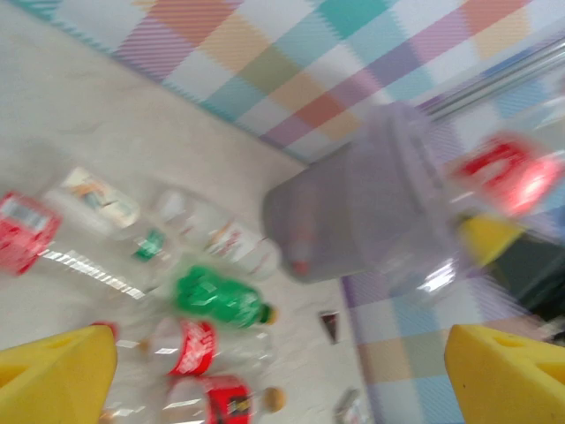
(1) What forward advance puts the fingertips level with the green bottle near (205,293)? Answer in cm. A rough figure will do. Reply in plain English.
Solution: The approach-axis offset between the TCP and the green bottle near (205,293) is 27cm.
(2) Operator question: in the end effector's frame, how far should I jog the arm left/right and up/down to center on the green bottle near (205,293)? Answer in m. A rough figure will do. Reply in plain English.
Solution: The sideways and vertical offset from the gripper's axis to the green bottle near (205,293) is 0.09m left and 0.20m down.
